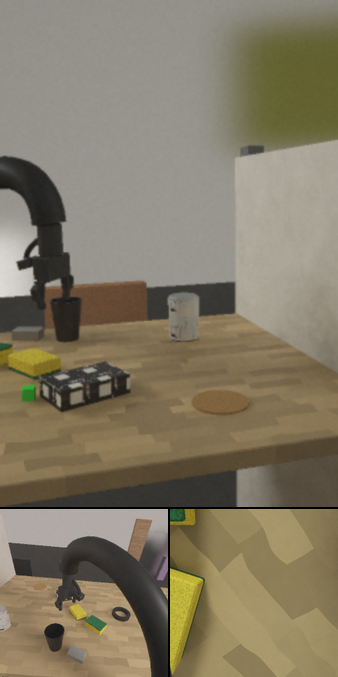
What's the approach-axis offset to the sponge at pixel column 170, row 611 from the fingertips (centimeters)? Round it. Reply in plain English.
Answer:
Along the tool axis, the sponge at pixel column 170, row 611 sits beyond the tool tip by 9 cm.
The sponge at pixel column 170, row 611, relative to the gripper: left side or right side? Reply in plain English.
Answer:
To reach the sponge at pixel column 170, row 611, the hand has to go left.
